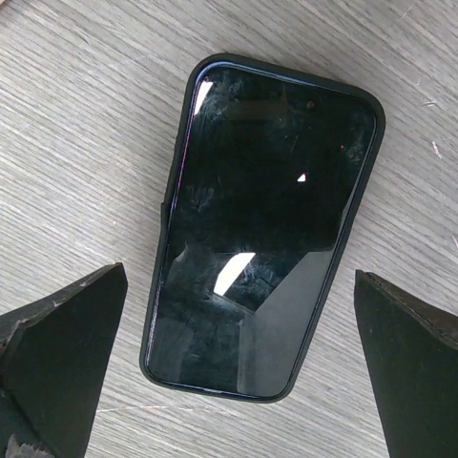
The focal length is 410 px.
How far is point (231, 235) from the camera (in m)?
0.171
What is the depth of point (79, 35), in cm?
15.1
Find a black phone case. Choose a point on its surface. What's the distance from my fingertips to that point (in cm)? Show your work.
Where the fingertips would meet: at (237, 277), depth: about 14.9 cm
Black phone case: at (267, 69), depth: about 14.7 cm
Forward = object depth - fingertip depth = 14.7 - 14.9 = -0.2 cm
Right of the fingertips: about 1.1 cm
Down from the fingertips: about -7.5 cm
Distance = sqrt(forward^2 + right^2 + down^2) = sqrt((-0.2)^2 + 1.1^2 + (-7.5)^2) = 7.6 cm
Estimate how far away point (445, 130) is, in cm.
16.8
